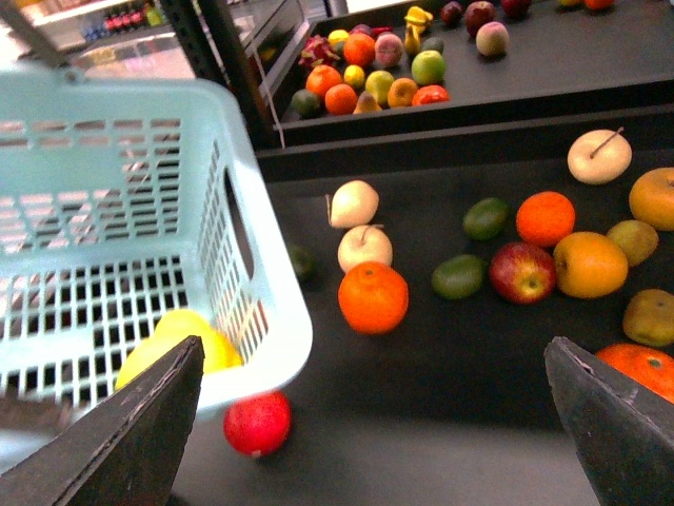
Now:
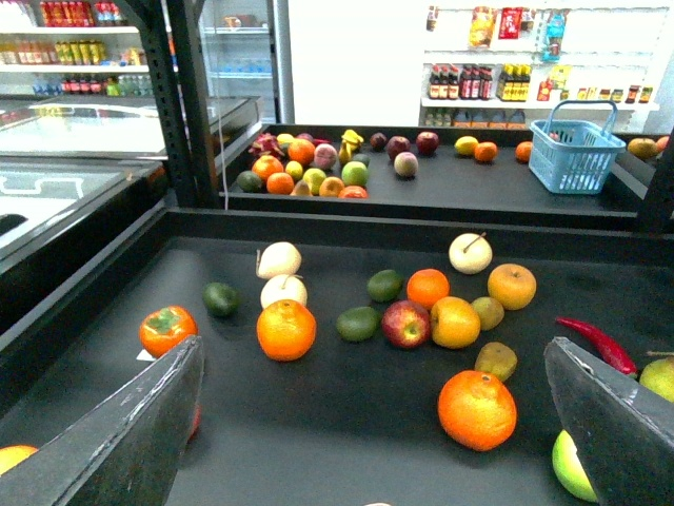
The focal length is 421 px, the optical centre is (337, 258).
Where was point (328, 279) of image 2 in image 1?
[413, 218]
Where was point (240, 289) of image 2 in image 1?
[314, 242]
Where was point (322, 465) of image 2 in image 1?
[437, 468]
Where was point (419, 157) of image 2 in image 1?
[508, 23]
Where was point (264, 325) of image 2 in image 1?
[347, 297]
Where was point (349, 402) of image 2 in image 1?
[459, 382]
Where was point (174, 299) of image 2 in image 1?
hidden
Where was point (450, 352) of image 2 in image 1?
[584, 303]
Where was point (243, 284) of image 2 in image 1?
[316, 234]
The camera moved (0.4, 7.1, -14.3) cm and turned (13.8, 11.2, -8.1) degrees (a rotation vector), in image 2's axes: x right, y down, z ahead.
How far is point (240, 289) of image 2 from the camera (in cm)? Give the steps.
In image 1: (314, 242)
Lens distortion: small
Without the rotation = (314, 242) rotated by (-13.8, -11.2, 8.1) degrees = (223, 336)
Parallax in y = 336 - 289 = 47 px
Pixels from centre = 336 - 258 = 78 px
Depth = (focal length * move down - pixels from centre * move ahead) / parallax = (421 * 7.1 - 78 * (-14.3)) / 47 = (2989.1 - (-1115.4)) / 47 = 4104.5 / 47 = 87.3 cm
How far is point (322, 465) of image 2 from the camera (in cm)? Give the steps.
In image 1: (437, 468)
Lens distortion: small
Without the rotation = (437, 468) rotated by (-13.8, -11.2, 8.1) degrees = (320, 617)
Parallax in y = 617 - 465 = 152 px
Pixels from centre = 617 - 258 = 359 px
Depth = (focal length * move down - pixels from centre * move ahead) / parallax = (421 * 7.1 - 359 * (-14.3)) / 152 = (2989.1 - (-5133.7)) / 152 = 8122.8 / 152 = 53.4 cm
